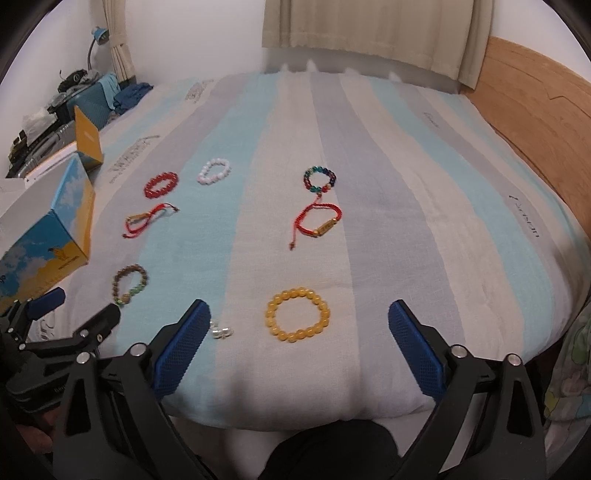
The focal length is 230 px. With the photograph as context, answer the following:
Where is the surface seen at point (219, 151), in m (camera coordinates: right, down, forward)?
(-0.183, -0.198, 0.456)

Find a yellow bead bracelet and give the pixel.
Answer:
(297, 315)

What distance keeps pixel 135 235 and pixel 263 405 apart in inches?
11.92

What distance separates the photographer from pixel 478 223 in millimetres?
340

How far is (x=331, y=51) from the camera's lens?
90.7 cm

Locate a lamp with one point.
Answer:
[98, 37]

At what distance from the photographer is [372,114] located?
66.4 cm

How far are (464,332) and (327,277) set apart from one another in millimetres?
196

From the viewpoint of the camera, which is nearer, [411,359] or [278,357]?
[411,359]

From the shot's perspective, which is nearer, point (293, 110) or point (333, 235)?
point (333, 235)

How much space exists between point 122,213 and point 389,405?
0.50 meters

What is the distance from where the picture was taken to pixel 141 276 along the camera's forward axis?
0.823ft

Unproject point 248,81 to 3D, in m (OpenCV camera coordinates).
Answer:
(-0.253, -0.757, 0.869)

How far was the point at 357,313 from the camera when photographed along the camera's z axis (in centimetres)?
23.9

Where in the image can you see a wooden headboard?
(536,111)

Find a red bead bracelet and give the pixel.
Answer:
(161, 185)

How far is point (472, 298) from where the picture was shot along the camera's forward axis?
9.70 inches

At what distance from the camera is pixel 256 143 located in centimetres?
47.9

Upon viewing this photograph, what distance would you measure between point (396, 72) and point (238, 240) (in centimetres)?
135.2

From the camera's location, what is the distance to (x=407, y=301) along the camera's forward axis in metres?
0.25

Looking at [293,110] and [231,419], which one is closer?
[231,419]
